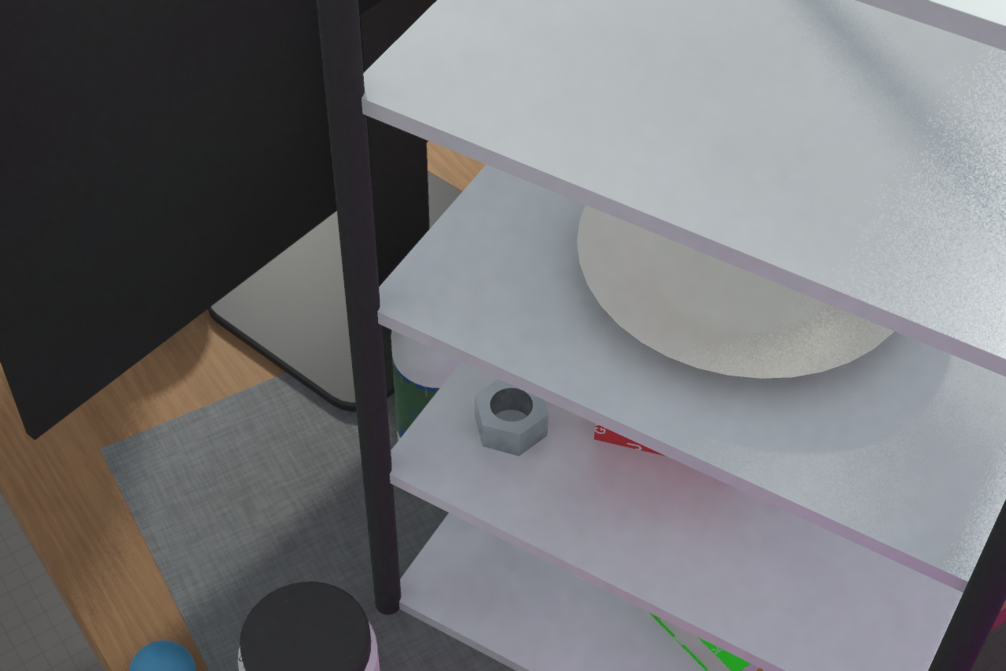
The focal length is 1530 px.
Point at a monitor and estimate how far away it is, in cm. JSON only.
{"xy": [184, 189], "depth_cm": 92.5}
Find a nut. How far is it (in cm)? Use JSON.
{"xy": [508, 431], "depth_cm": 86.4}
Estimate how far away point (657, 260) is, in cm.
78.5
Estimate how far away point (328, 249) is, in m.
1.18
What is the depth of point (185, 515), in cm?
102.6
